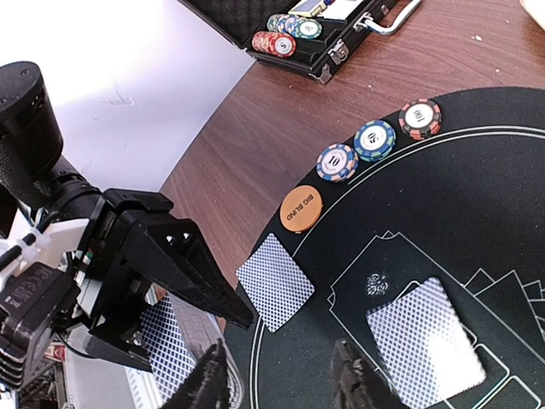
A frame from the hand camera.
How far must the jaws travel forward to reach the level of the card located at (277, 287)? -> 15.4 centimeters along the approach axis.
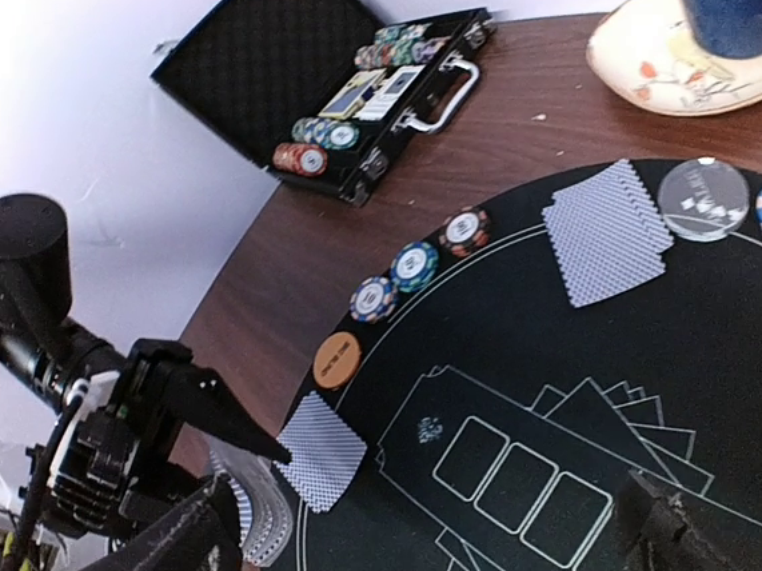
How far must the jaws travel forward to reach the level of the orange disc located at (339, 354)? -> 23.5 centimeters along the approach axis.
